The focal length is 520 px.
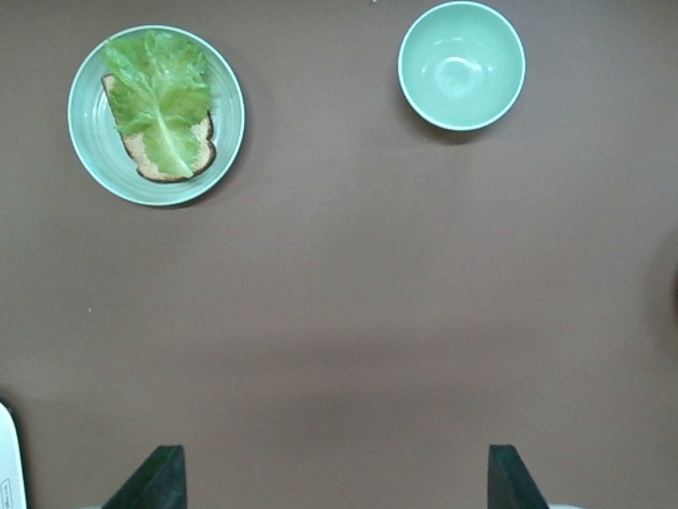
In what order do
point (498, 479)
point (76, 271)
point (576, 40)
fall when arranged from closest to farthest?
1. point (498, 479)
2. point (576, 40)
3. point (76, 271)

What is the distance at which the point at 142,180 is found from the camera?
613 mm

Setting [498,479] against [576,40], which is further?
[576,40]

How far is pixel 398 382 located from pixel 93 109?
1.567 ft

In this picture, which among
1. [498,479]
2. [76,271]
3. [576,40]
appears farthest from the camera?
[76,271]

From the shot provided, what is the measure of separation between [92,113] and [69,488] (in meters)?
0.455

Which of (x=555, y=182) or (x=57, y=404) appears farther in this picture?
(x=57, y=404)

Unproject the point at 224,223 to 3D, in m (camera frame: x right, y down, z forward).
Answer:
(-0.134, -0.036, 0.618)

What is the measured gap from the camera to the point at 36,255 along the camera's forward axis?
2.084ft

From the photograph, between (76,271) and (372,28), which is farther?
(76,271)

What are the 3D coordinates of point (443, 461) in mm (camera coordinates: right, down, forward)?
(128, 252, 614)

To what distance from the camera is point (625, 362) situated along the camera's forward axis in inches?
23.38

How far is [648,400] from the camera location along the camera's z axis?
1.949 feet

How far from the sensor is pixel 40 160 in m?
0.629

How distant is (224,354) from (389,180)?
286 mm

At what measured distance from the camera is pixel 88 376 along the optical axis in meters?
0.639

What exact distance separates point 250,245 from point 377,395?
0.235m

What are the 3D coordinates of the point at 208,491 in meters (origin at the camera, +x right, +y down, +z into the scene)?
(-0.159, 0.291, 0.636)

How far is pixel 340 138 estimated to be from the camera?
60.3 cm

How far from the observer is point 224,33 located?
60.7 cm

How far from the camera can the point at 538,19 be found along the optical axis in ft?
1.906

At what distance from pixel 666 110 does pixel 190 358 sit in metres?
0.635

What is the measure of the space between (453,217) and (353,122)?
0.160m
